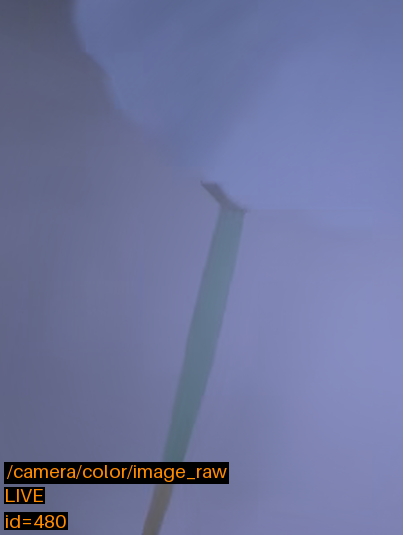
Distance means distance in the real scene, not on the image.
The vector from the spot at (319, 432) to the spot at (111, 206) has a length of 5.7 centimetres.
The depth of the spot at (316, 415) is 13.4 centimetres.
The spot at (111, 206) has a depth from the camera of 12.6 centimetres.
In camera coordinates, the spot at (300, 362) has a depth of 13.3 centimetres.
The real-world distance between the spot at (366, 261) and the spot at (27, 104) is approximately 6.7 centimetres.
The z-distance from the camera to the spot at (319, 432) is 13.5 centimetres.
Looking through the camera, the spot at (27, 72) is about 12.2 centimetres away.
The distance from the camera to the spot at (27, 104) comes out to 12.2 centimetres.
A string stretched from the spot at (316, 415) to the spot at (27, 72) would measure 8.2 centimetres.
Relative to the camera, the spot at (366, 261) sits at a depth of 13.1 centimetres.
